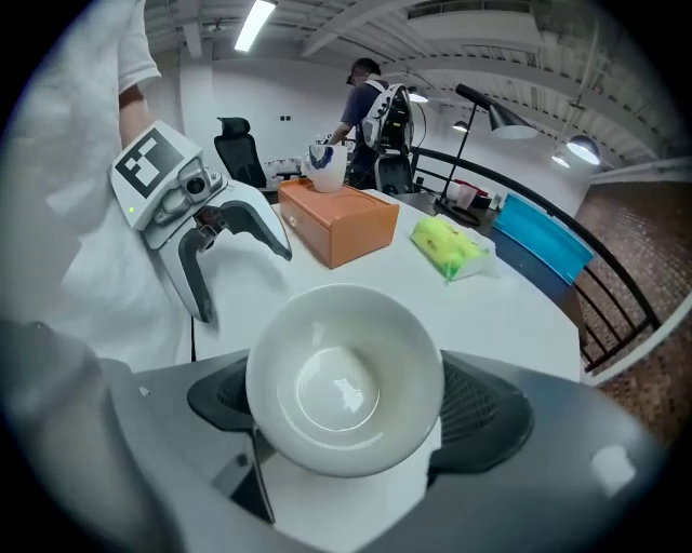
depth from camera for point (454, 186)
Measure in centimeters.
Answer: 66.8 centimeters.
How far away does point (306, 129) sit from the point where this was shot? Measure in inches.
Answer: It's 111.6 inches away.
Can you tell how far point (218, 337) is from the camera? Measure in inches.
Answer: I'd estimate 6.3 inches.
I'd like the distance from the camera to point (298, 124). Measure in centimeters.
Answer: Looks like 270.7 centimeters.
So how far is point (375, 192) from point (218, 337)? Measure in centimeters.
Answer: About 63.3 centimeters apart.
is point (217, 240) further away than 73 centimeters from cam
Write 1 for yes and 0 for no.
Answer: 0
